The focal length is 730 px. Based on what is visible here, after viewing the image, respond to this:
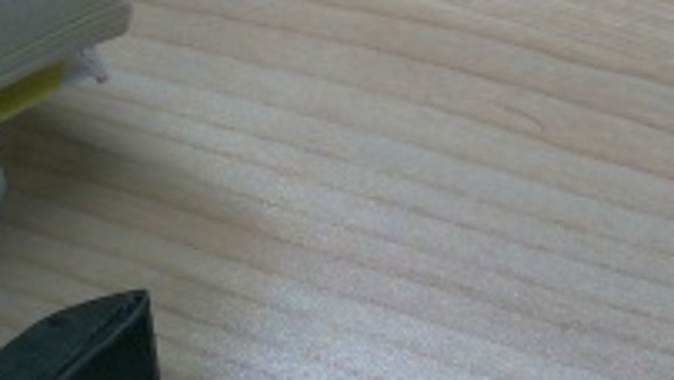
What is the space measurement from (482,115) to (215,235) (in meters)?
0.047

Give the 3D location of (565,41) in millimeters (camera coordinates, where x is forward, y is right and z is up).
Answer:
(127, 40, 26)

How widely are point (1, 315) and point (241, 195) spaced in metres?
0.038

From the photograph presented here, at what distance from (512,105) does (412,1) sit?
1.16 inches

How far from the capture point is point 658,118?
0.115 metres

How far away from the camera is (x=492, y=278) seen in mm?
104

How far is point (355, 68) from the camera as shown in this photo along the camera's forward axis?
0.129m

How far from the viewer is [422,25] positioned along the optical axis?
0.133 metres

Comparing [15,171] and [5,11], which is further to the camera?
[15,171]

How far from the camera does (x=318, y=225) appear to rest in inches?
4.45

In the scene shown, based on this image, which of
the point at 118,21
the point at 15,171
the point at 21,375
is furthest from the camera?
the point at 15,171

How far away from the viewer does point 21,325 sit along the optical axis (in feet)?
0.362

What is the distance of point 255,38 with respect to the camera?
0.136 metres

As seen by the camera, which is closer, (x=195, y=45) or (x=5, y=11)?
(x=5, y=11)

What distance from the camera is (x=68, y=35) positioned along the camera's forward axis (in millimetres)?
91

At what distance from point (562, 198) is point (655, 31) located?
0.130 feet

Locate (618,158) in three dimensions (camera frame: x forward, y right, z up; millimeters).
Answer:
(112, 45, 5)

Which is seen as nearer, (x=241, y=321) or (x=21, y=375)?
(x=21, y=375)

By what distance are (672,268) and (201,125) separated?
7.9cm

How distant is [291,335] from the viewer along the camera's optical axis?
104mm

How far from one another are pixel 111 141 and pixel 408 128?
0.160ft

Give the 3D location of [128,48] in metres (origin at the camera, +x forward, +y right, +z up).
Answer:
(0.138, -0.036, 0.025)

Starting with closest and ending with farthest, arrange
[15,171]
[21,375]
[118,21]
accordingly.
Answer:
[21,375]
[118,21]
[15,171]
